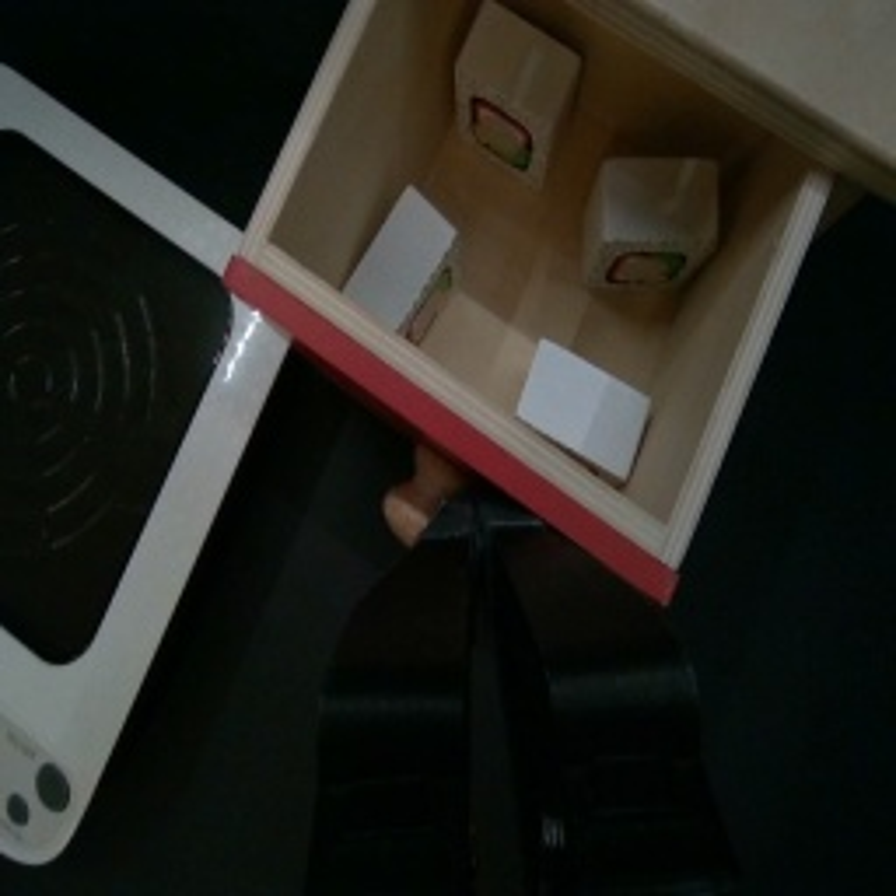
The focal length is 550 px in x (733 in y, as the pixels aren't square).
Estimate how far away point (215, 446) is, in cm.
17.2
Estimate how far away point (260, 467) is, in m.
0.202
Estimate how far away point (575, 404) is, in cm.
16.5
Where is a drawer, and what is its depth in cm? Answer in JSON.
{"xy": [379, 117], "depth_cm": 15.1}
